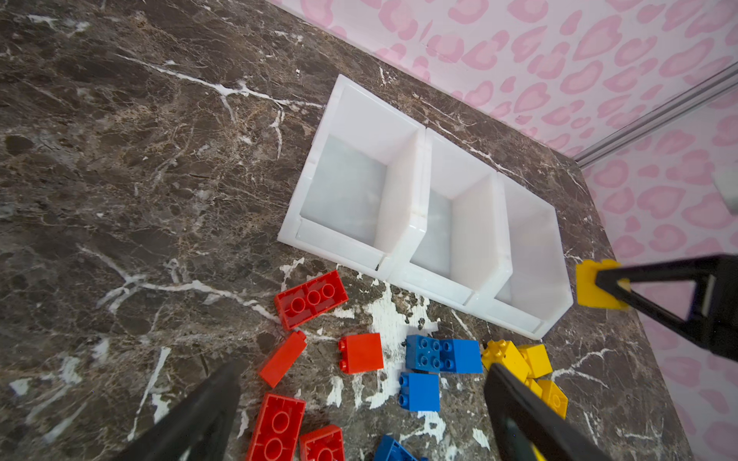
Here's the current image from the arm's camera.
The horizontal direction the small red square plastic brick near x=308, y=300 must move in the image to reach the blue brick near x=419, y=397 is right.
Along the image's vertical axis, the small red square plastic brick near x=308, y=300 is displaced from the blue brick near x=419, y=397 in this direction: up.
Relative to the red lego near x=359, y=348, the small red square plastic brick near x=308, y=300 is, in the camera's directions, 4.8 centimetres left, 4.7 centimetres up and 1.3 centimetres back.
